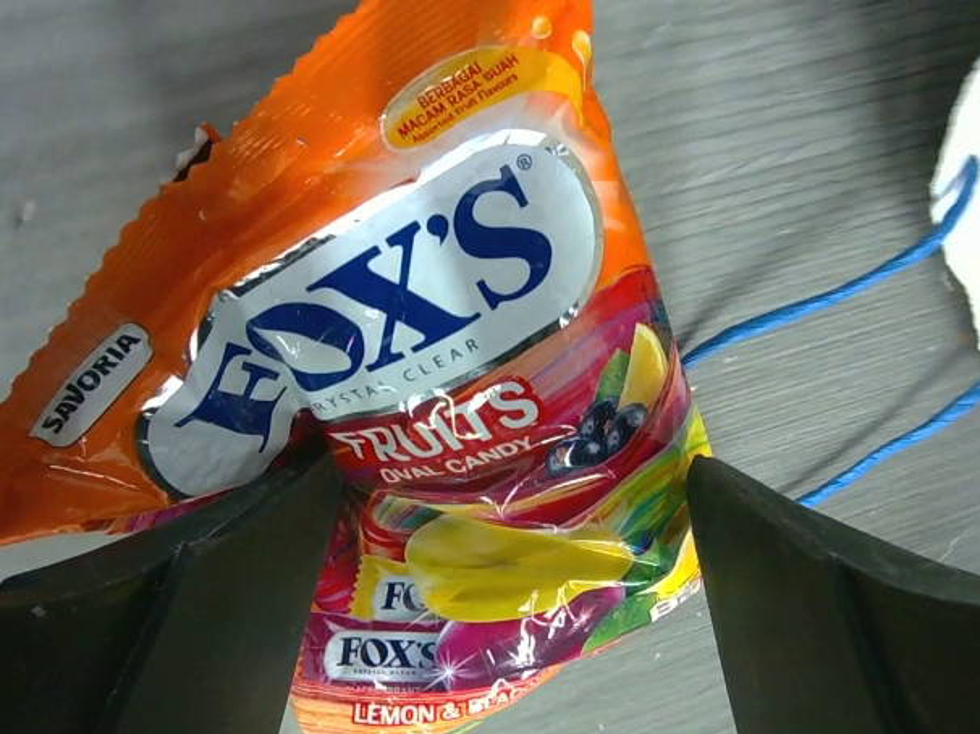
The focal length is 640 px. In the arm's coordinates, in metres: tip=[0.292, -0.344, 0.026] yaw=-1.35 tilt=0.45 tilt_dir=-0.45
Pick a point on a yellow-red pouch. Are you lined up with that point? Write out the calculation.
Yellow-red pouch: at (485, 647)
Spot straight below the gripper: (508, 463)
Gap right in the picture ~ -0.013 m
Gap up in the picture ~ -0.024 m
Picture right, in the arm's axes = (cos(yaw), sin(yaw)) = (cos(-1.35), sin(-1.35)) = (0.219, -0.976)
Picture up, in the arm's axes = (-sin(yaw), cos(yaw)) = (0.976, 0.219)
Move = gap right * picture right + gap up * picture up = -0.013 * (0.219, -0.976) + (-0.024) * (0.976, 0.219) = (-0.026, 0.007) m
Goal = tip + move = (0.292, -0.344) + (-0.026, 0.007) = (0.266, -0.337) m
Length of the move = sqrt((-0.026)**2 + 0.007**2) = 0.027 m
Lined up (within 0.02 m)? 0.027 >= 0.02, so no
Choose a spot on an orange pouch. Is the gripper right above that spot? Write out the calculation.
Orange pouch: at (372, 275)
Spot straight below the gripper: (508, 463)
Gap right in the picture ~ -0.027 m
Gap up in the picture ~ 0.056 m
Picture right, in the arm's axes = (cos(yaw), sin(yaw)) = (cos(-1.35), sin(-1.35)) = (0.219, -0.976)
Picture up, in the arm's axes = (-sin(yaw), cos(yaw)) = (0.976, 0.219)
Move = gap right * picture right + gap up * picture up = -0.027 * (0.219, -0.976) + 0.056 * (0.976, 0.219) = (0.049, 0.039) m
Goal = tip + move = (0.292, -0.344) + (0.049, 0.039) = (0.341, -0.305) m
Length of the move = sqrt(0.049**2 + 0.039**2) = 0.063 m
Lined up (within 0.02 m)? 0.063 >= 0.02, so no
